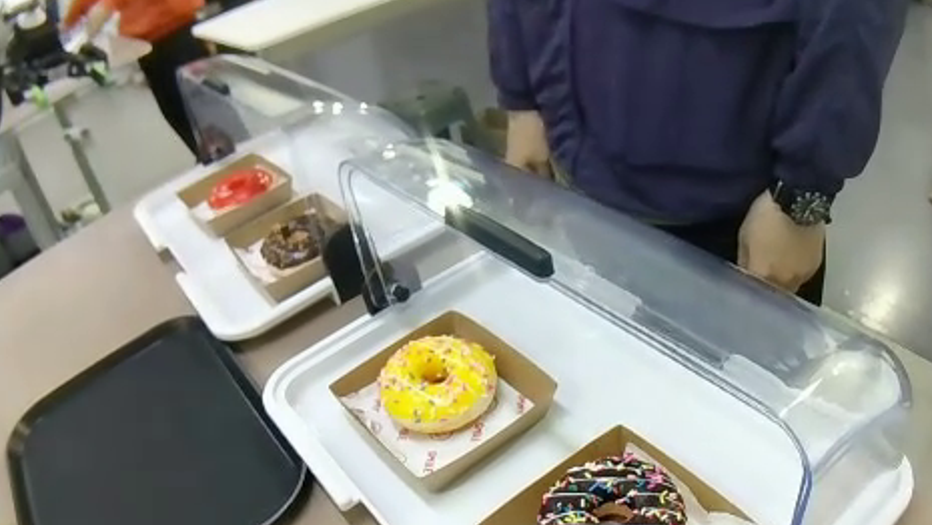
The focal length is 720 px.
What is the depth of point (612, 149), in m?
0.758
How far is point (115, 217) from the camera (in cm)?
99.8
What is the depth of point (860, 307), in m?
1.816
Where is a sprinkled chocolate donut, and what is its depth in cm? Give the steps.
Position in the image: (610, 489)
Endpoints: (558, 482), (684, 507)
Size in pixels = sqrt((684 - 558)^2 + (507 - 482)^2) = 128 px
Actual size: about 8.2 cm
Depth = focal length * actual size / size in pixels = 720 * 8.2 / 128 = 46.1 cm
